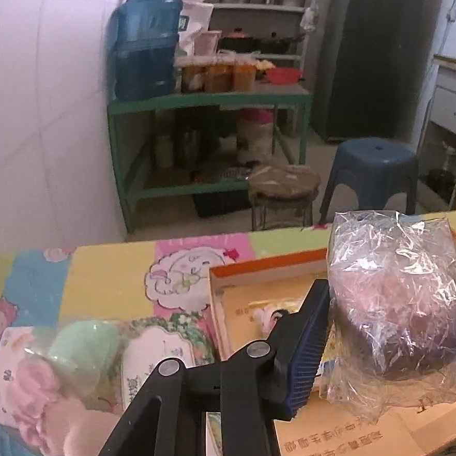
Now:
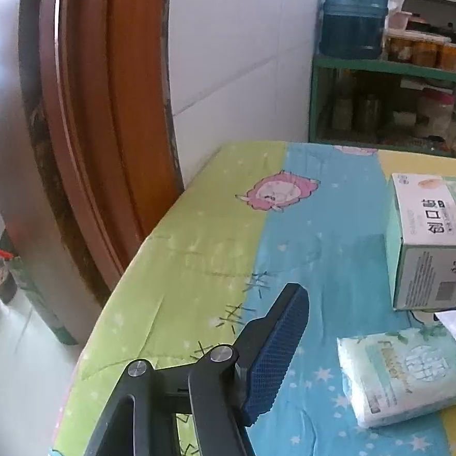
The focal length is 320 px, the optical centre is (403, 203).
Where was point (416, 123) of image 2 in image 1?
[238, 149]
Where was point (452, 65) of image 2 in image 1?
[247, 85]
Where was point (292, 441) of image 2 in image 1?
out of view
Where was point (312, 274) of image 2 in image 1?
out of view
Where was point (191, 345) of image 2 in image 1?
out of view
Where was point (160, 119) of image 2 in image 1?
out of view
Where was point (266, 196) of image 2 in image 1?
out of view
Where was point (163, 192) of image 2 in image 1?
out of view
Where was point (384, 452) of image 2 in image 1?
out of view
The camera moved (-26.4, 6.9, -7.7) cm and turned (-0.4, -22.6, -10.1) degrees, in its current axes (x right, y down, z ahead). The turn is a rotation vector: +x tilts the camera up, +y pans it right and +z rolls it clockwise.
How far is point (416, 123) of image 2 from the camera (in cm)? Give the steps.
Same point in image 1: (238, 149)
Lens distortion: too large to triangulate
Depth ≈ 197.0 cm
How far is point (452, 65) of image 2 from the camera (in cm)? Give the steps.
Same point in image 1: (247, 85)
Lens distortion: too large to triangulate
Depth ≈ 122.8 cm
